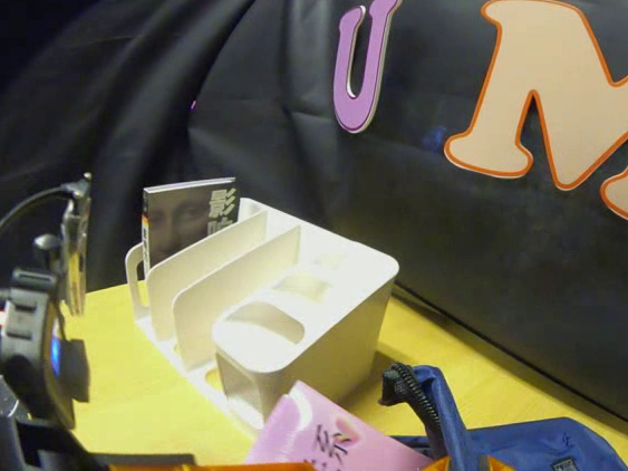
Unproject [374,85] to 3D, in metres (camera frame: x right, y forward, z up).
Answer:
(0.065, 0.509, 0.261)

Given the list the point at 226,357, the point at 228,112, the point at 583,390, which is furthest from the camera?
the point at 228,112

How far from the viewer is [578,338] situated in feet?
1.293

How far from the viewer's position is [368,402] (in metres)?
0.428

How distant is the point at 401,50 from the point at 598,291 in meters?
0.504

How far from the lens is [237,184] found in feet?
1.715

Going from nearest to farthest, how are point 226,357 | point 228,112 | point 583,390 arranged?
point 226,357 → point 583,390 → point 228,112

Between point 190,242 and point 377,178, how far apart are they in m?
0.316

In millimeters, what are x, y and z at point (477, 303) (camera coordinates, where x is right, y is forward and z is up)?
(265, 529, -124)

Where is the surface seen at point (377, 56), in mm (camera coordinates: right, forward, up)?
(60, 489, 312)

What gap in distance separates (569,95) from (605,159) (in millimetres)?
102

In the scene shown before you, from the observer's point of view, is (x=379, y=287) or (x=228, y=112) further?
(x=228, y=112)

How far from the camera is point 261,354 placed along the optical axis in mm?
321

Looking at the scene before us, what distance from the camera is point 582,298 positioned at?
1.241ft

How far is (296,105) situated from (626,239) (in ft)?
2.130

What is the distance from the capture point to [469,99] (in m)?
0.432

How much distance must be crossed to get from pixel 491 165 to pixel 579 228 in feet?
0.505

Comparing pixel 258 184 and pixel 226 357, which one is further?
pixel 258 184

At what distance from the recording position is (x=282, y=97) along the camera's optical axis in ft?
2.399

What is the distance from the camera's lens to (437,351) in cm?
55.0

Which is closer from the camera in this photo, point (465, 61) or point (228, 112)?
point (465, 61)

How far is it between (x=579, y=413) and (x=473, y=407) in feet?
0.639

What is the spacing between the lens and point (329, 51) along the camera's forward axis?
0.604m
